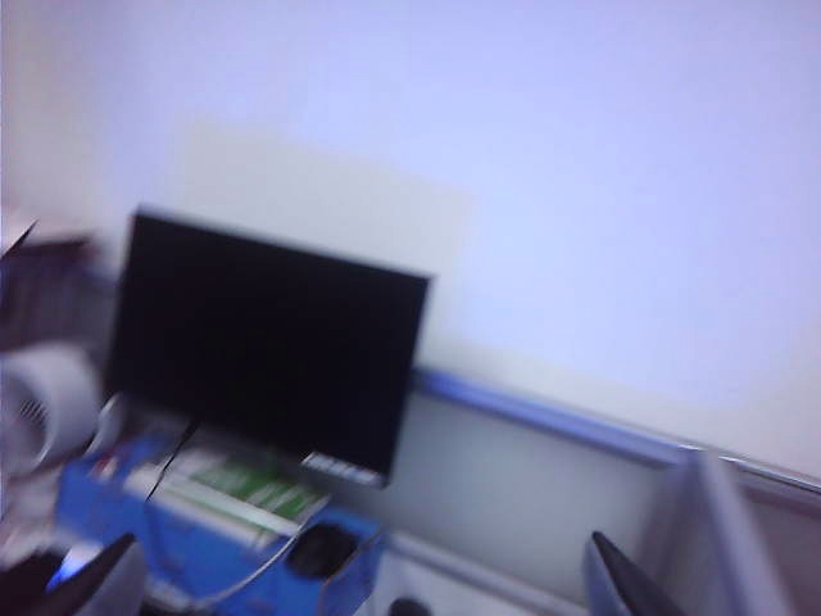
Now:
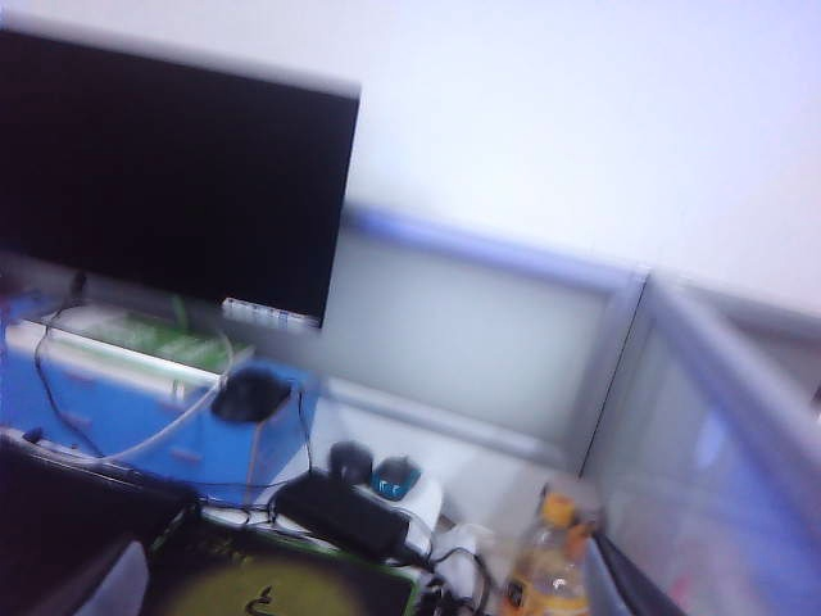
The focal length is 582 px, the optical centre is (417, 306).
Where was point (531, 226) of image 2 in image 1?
[585, 397]
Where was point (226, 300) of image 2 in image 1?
[312, 453]
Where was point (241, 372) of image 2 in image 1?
[315, 526]
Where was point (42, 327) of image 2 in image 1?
[156, 473]
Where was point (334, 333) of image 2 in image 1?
[403, 485]
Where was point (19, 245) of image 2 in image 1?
[146, 399]
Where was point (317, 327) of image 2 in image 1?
[384, 484]
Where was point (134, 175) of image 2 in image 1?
[241, 346]
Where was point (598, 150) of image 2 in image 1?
[645, 332]
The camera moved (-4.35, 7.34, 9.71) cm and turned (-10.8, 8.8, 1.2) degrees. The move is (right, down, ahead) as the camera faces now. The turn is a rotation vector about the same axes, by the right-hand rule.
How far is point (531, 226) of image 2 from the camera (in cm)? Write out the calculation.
Match in image 1: (585, 397)
Lens distortion: small
With the camera's turn undone = (585, 397) rotated by (10.8, -8.8, -1.2) degrees = (491, 283)
Disparity in y = 283 - 226 = 57 px
Pixels from centre = 283 - 306 = -23 px
Depth = (focal length · move down - pixels from centre · move ahead) / disparity = (582 · 7.34 - (-23) · 9.71) / 57 = (4271.88 - (-223.33)) / 57 = 4495.21 / 57 = 78.9 cm
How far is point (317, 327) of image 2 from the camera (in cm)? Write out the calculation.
Match in image 1: (384, 484)
Lens distortion: small
With the camera's turn undone = (384, 484) rotated by (10.8, -8.8, -1.2) degrees = (298, 373)
Disparity in y = 373 - 327 = 46 px
Pixels from centre = 373 - 306 = 67 px
Depth = (focal length · move down - pixels from centre · move ahead) / disparity = (582 · 7.34 - 67 · 9.71) / 46 = (4271.88 - 650.57) / 46 = 3621.31 / 46 = 78.7 cm
